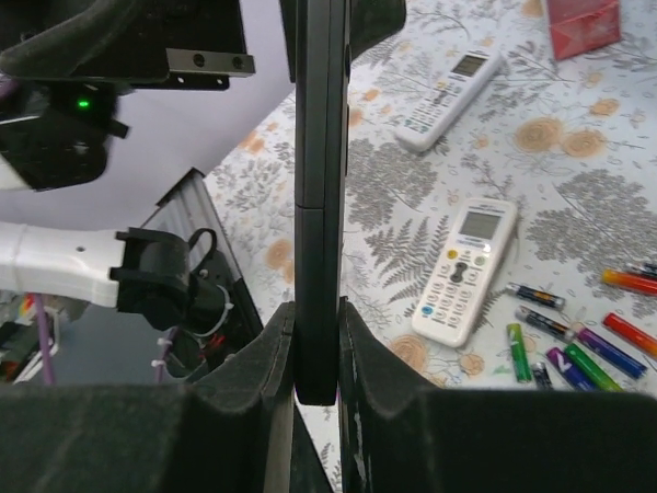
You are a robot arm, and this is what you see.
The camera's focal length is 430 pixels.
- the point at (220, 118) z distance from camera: 692 millimeters.
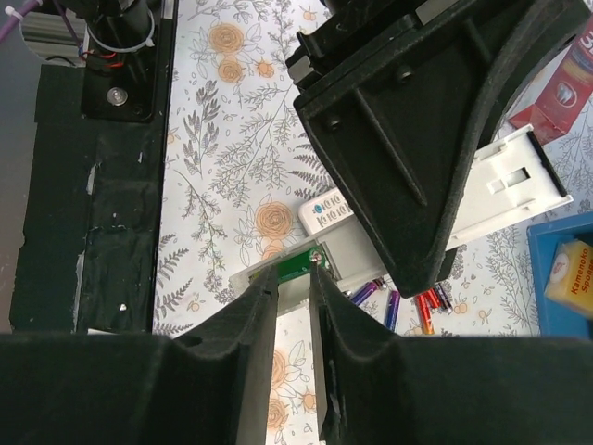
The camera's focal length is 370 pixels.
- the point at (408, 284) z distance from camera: 138 millimeters.
